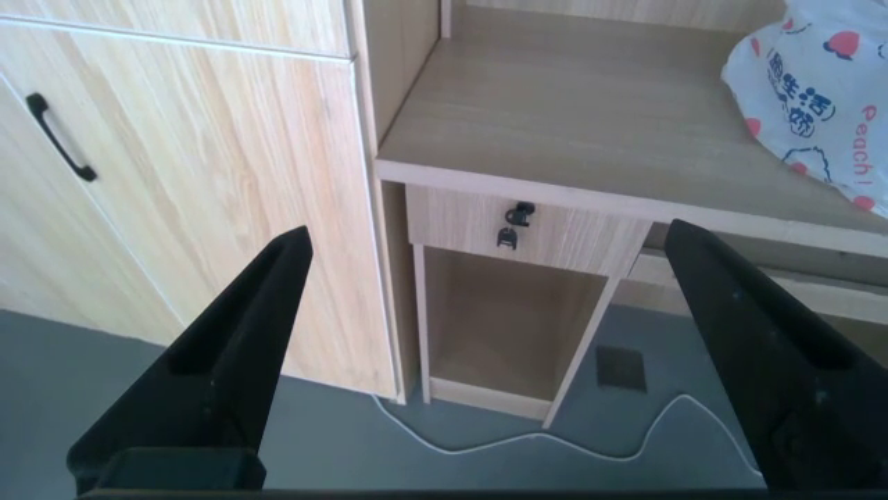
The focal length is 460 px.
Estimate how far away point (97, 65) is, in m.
0.508
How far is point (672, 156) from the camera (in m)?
0.512
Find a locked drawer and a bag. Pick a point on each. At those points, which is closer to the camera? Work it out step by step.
Locked drawer: pixel (577, 240), depth ~ 54.2 cm
Bag: pixel (806, 68), depth ~ 45.2 cm
Comparison: 45.2 < 54.2
Answer: bag
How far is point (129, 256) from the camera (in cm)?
84.1
